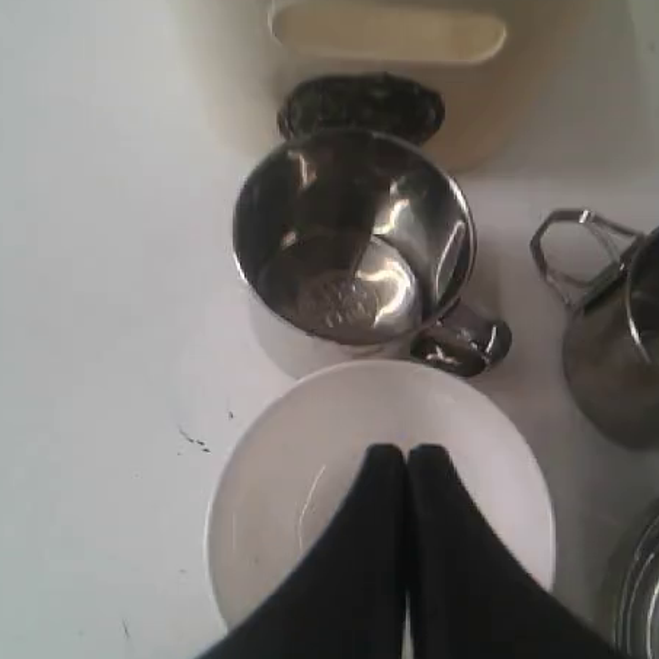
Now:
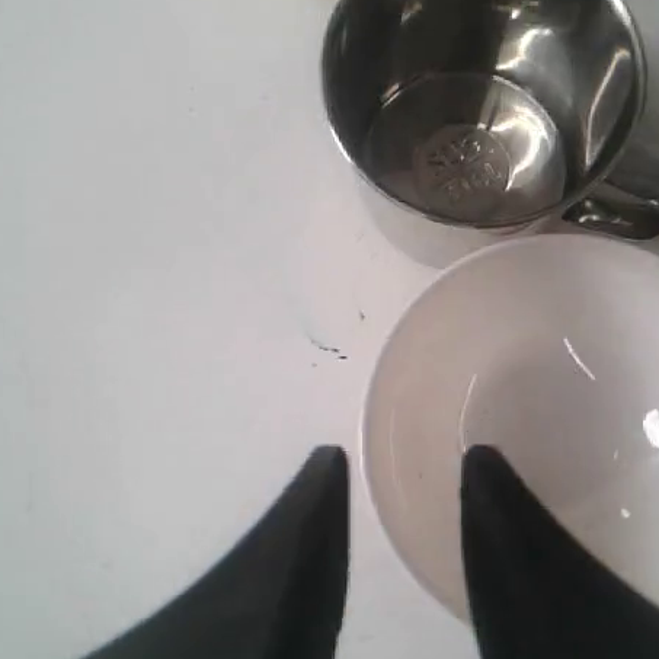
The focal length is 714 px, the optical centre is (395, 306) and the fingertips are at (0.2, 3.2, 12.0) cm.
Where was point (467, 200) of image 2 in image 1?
[338, 328]
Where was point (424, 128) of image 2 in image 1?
[310, 269]
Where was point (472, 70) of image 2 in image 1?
[355, 231]
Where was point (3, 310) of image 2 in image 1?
out of view
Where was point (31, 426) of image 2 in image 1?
out of view
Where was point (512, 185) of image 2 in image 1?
[378, 323]
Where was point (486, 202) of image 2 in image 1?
[353, 333]
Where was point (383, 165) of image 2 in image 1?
[272, 290]
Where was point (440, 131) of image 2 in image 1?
[324, 273]
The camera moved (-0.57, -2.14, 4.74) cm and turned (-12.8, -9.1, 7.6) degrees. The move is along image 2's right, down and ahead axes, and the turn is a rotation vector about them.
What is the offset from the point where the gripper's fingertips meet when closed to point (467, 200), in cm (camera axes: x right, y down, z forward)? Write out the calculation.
Same point in image 1: (338, 328)
Lens distortion: small
With the camera's turn undone = (338, 328) rotated by (12.8, 9.1, -7.6) degrees = (444, 167)
Parallax in y = 167 - 200 = -33 px
Pixels from centre = 167 - 306 = -139 px
Depth = (focal length * move down - pixels from centre * move ahead) / parallax = (714 * (-2.14) - (-139) * 4.74) / (-33) = (-1527.96 - (-658.86)) / (-33) = -869.1 / (-33) = 26.3 cm
Right of the camera = (x - centre x) * depth / focal length = (467 - 395) * 26.3 / 714 = 2.7 cm
Down from the camera = (y - centre y) * depth / focal length = (200 - 306) * 26.3 / 714 = -3.9 cm
Offset = (right, down, depth) - fingertips = (2.7, -3.9, 26.3) - (0.2, 3.2, 12.0) = (2.5, -7.1, 14.3) cm
Between the fingers? no
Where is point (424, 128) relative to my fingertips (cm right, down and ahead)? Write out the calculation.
Same point in image 1: (310, 269)
Lens distortion: small, but there's too little parallax to triangulate reliably
Estimated depth ~ 27.3 cm
Right of the camera = (x - centre x) * depth / focal length = (424 - 395) * 27.3 / 714 = 1.1 cm
Down from the camera = (y - centre y) * depth / focal length = (128 - 306) * 27.3 / 714 = -6.8 cm
Offset = (right, down, depth) - fingertips = (1.1, -6.8, 27.3) - (0.2, 3.2, 12.0) = (0.9, -10.0, 15.3) cm
Between the fingers? no
